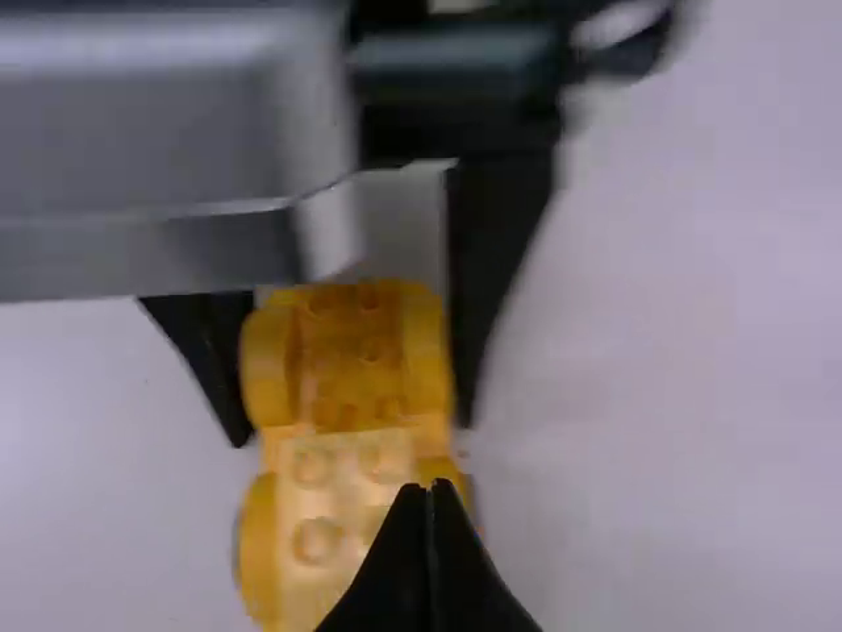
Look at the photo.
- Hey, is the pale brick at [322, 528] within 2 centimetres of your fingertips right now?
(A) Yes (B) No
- B
